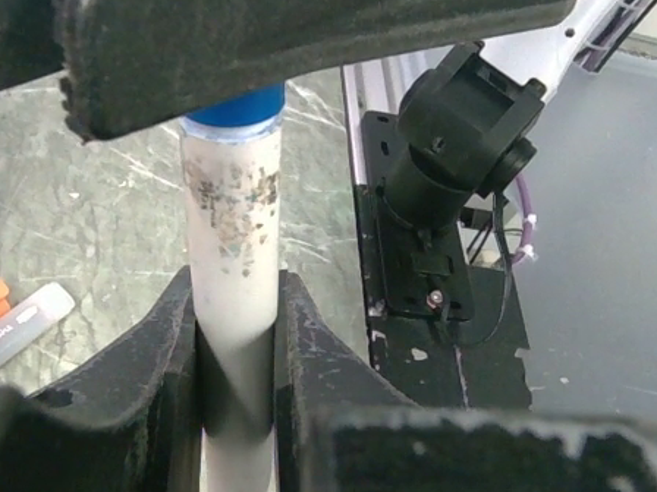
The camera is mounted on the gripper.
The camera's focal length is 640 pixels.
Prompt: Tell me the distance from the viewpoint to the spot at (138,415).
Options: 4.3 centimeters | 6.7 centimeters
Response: 6.7 centimeters

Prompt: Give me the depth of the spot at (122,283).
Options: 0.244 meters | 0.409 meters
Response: 0.409 meters

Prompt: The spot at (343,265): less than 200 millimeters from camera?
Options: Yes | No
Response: No

